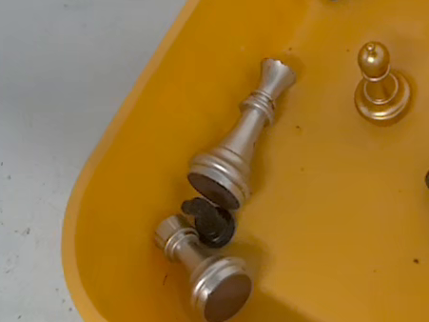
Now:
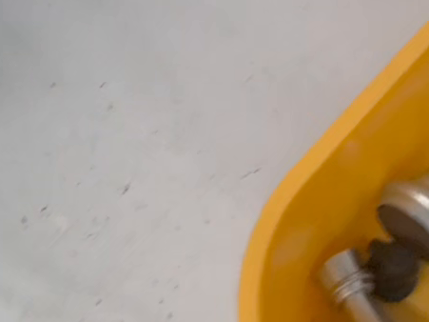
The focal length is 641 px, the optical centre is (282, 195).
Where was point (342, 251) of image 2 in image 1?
[168, 217]
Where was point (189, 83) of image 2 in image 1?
[62, 143]
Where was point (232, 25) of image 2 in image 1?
[87, 92]
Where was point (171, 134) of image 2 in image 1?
[54, 183]
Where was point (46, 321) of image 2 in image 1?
out of view
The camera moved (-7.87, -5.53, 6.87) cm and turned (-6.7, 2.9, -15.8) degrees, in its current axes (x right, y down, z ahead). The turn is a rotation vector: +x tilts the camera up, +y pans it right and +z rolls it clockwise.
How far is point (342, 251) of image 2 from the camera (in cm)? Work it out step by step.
Same point in image 1: (168, 217)
Lens distortion: small
Corrected for the turn = (168, 217) rotated by (6.7, -2.9, 15.8) degrees = (142, 106)
Shift in x = 142 - 342 = -200 px
Pixels from centre = 142 - 282 = -140 px
Depth = (focal length × move right - pixels from centre × move ahead) / shift = (641 × (-7.87) - (-140) × 6.87) / (-200) = (-5044.67 - (-961.8)) / (-200) = -4082.87 / (-200) = 20.4 cm
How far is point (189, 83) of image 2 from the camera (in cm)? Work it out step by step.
Same point in image 1: (62, 143)
Lens distortion: small, but non-square pixels can throw off triangulation
Estimated depth ≈ 25.8 cm
